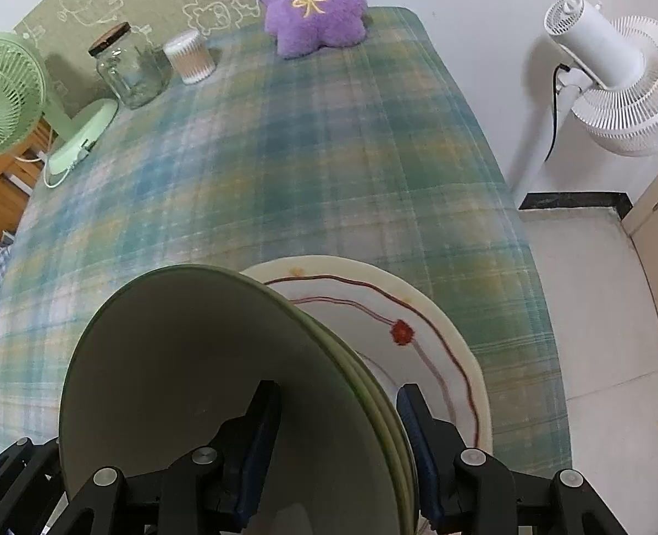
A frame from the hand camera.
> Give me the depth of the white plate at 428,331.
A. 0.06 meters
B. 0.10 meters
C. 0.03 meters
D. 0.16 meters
D.
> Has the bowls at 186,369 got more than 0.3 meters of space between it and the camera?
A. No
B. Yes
A.
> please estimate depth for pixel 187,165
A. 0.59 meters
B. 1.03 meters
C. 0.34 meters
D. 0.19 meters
C.
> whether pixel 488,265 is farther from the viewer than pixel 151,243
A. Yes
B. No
B.
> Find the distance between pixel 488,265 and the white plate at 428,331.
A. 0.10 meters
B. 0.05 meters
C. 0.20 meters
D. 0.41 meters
A.
